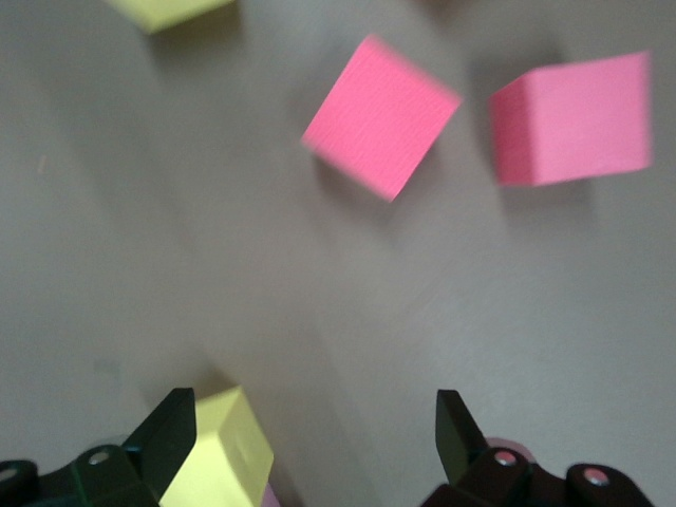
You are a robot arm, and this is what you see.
Would rotating the camera to the left push the yellow block at (224, 472) further from the centre of view?

no

Would the pale pink block at (383, 113) have to shift right in the image to move horizontally toward the yellow block at (224, 472)?

no

